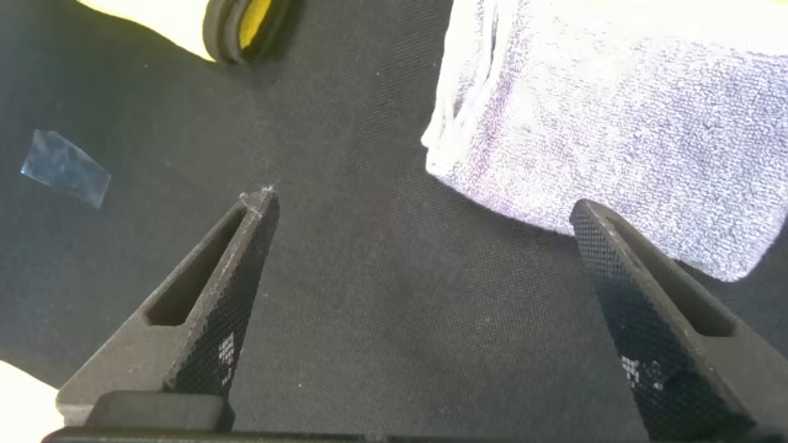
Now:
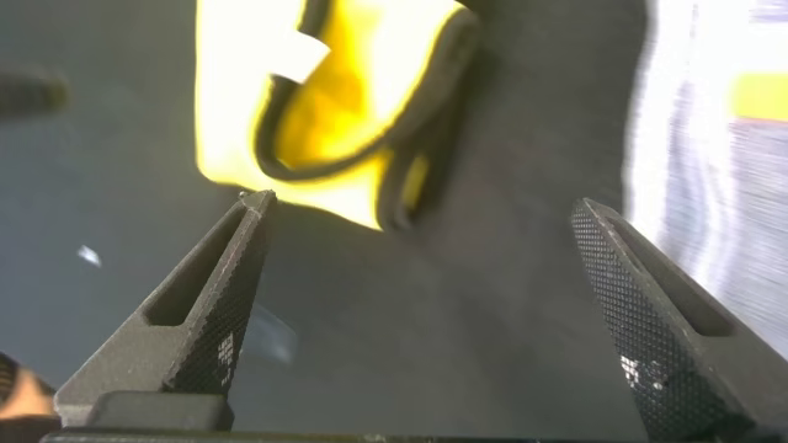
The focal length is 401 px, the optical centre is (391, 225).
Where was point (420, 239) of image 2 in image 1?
[258, 88]
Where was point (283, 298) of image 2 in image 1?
[102, 138]
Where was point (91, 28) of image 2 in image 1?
out of view
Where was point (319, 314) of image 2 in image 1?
[142, 158]
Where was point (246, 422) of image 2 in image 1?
[45, 274]
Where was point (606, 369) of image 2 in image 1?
[406, 225]
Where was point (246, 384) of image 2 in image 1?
[48, 232]
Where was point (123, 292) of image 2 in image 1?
out of view
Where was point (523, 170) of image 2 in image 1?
[365, 33]
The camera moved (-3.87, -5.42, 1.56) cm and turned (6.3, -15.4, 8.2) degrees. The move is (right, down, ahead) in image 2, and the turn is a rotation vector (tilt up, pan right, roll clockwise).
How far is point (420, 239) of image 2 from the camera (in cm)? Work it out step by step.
In image 1: (258, 88)
Lens distortion: small
Without the rotation = (258, 88) rotated by (-6.3, 15.4, -8.2) degrees = (359, 153)
Shift in y = 153 - 239 = -86 px
Pixels from centre = 153 - 225 = -72 px
Depth = (focal length * move down - pixels from centre * move ahead) / shift = (401 * (-5.42) - (-72) * 1.56) / (-86) = (-2173.42 - (-112.32)) / (-86) = -2061.1 / (-86) = 24.0 cm
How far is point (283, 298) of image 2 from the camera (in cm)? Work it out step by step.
In image 1: (102, 138)
Lens distortion: small
Without the rotation = (102, 138) rotated by (-6.3, 15.4, -8.2) degrees = (239, 221)
Shift in y = 221 - 298 = -77 px
Pixels from centre = 221 - 225 = -4 px
Depth = (focal length * move down - pixels from centre * move ahead) / shift = (401 * (-5.42) - (-4) * 1.56) / (-77) = (-2173.42 - (-6.24)) / (-77) = -2167.18 / (-77) = 28.1 cm
